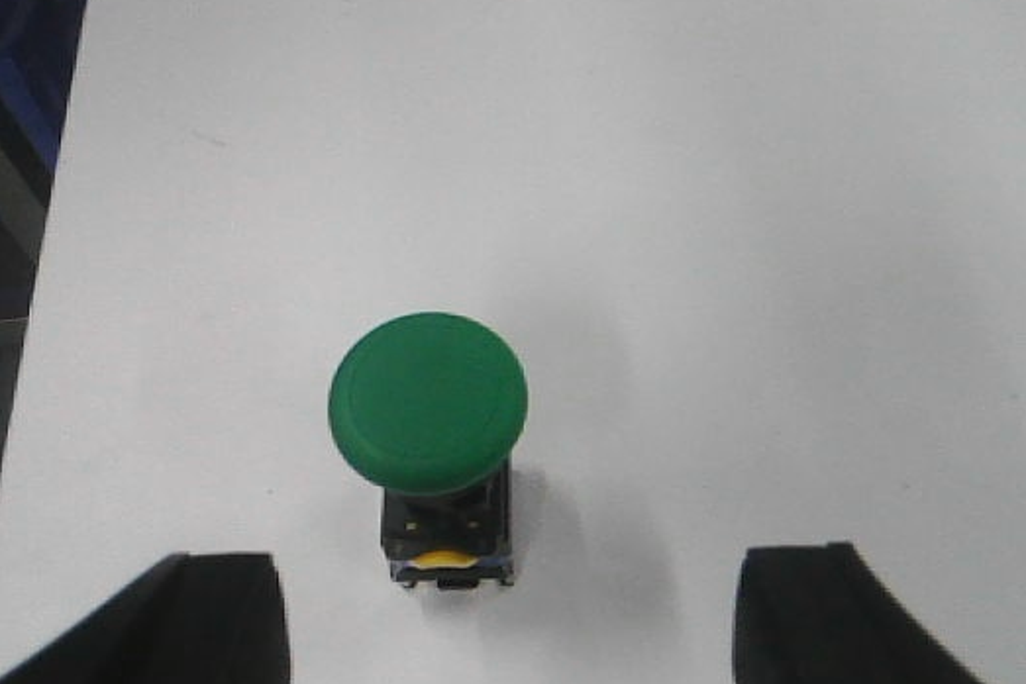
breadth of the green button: 1.5 inches.
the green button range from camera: 7.3 inches.
